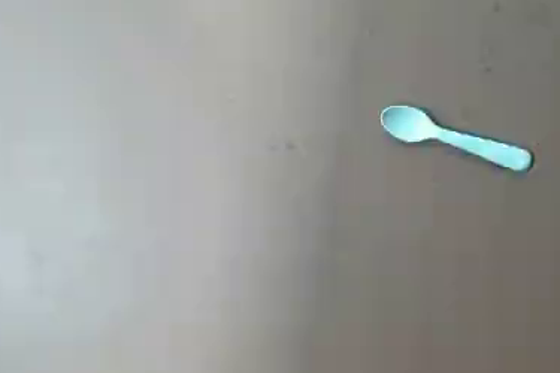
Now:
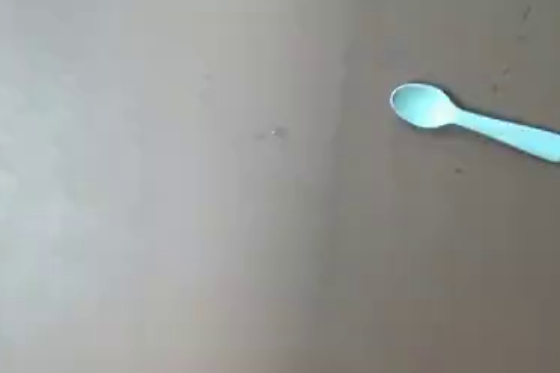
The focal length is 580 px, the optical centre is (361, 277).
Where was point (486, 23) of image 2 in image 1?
[459, 58]
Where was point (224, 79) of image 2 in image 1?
[244, 102]
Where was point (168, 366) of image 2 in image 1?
[183, 353]
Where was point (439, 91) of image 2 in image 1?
[421, 112]
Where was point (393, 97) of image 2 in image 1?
[382, 116]
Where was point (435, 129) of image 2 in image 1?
[418, 143]
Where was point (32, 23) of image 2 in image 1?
[88, 55]
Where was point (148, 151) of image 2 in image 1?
[177, 161]
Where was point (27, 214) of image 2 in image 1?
[70, 214]
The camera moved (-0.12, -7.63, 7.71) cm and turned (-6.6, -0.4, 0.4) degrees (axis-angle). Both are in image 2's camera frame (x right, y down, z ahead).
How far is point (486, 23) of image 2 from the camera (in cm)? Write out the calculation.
Same point in image 1: (459, 58)
Lens distortion: small
Without the rotation = (459, 58) rotated by (6.6, 0.4, -0.4) degrees = (467, -23)
Parallax in y = -23 - 23 = -46 px
Pixels from centre = -23 - 277 = -300 px
Depth = (focal length * move down - pixels from centre * move ahead) / parallax = (580 * (-7.63) - (-300) * 7.71) / (-46) = (-4425.4 - (-2313)) / (-46) = -2112.4 / (-46) = 45.9 cm
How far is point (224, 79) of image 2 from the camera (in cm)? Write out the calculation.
Same point in image 1: (244, 102)
Lens distortion: small
Without the rotation = (244, 102) rotated by (6.6, 0.4, -0.4) degrees = (242, 27)
Parallax in y = 27 - 79 = -52 px
Pixels from centre = 27 - 277 = -250 px
Depth = (focal length * move down - pixels from centre * move ahead) / parallax = (580 * (-7.63) - (-250) * 7.71) / (-52) = (-4425.4 - (-1927.5)) / (-52) = -2497.9 / (-52) = 48.0 cm
